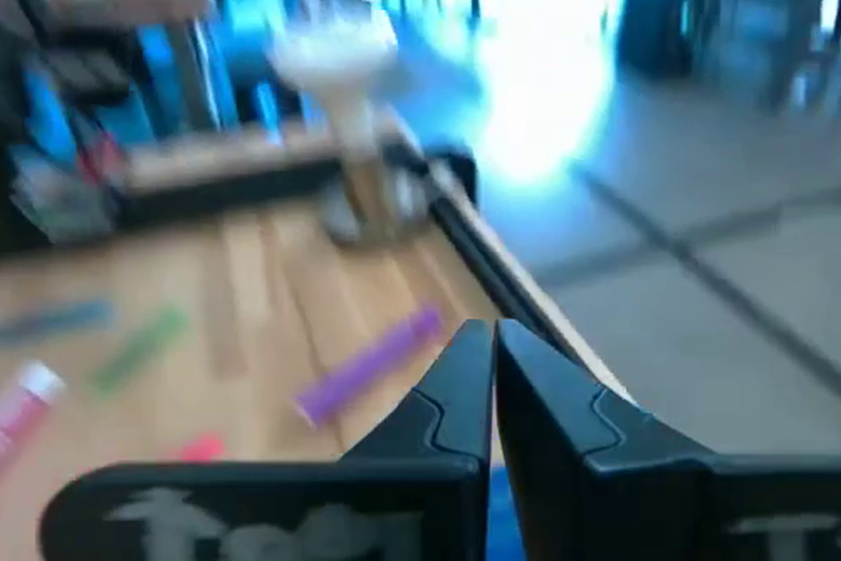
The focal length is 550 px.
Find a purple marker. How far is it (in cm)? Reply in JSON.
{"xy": [329, 393], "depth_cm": 34.0}
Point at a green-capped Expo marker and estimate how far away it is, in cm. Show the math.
Location: (155, 335)
Opposite edges: (94, 388), (182, 311)
Size in pixels = √((182 − 94)² + (388 − 311)²) = 117 px
True size ≈ 8.0 cm
Depth = focal length × true size ÷ size in pixels = 550 × 8.0 ÷ 117 = 37.6 cm
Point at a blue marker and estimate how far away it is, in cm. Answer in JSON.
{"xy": [88, 314], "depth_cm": 42.3}
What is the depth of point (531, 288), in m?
0.415
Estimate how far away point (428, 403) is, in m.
0.070
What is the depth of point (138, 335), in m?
0.404
